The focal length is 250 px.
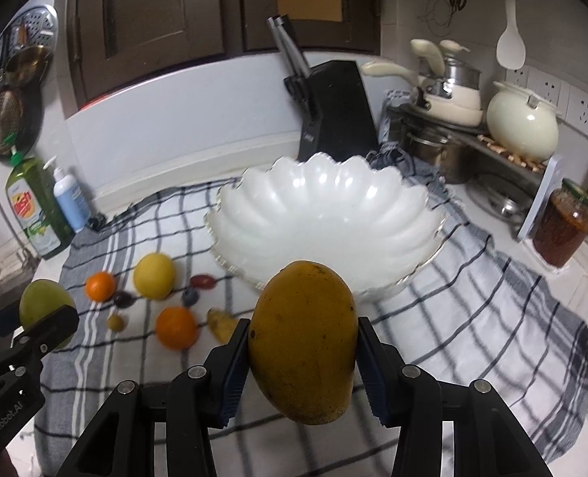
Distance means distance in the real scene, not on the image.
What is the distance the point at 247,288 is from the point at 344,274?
116 millimetres

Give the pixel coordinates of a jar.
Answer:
(562, 223)

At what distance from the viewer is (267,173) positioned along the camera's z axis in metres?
0.39

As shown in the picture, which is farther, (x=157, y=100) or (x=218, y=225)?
(x=157, y=100)

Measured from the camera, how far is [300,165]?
0.40 metres

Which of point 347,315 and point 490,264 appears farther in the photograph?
point 490,264

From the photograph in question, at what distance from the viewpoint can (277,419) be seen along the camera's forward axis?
174 millimetres

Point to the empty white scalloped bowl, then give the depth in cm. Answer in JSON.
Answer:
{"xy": [323, 213], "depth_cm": 38.4}

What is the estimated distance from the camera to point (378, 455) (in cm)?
13.9

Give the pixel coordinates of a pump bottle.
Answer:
(70, 199)

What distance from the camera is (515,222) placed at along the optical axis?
1.201 ft

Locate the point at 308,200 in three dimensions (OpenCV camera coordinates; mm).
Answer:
(23, -60, 399)

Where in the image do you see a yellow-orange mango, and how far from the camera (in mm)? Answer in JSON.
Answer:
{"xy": [303, 348], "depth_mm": 89}

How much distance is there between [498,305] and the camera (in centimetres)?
22.9

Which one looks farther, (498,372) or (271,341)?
(498,372)

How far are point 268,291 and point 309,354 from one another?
3.6 centimetres

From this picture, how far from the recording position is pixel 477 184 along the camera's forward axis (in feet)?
1.26

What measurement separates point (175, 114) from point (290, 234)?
357 millimetres

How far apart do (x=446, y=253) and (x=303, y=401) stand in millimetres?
307

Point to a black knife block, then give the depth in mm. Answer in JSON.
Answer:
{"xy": [336, 112], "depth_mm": 424}

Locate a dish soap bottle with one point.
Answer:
(34, 209)

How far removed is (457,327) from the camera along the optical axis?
0.22m

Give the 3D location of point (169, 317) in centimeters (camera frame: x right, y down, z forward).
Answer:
(-12.4, 7.6, 22.1)
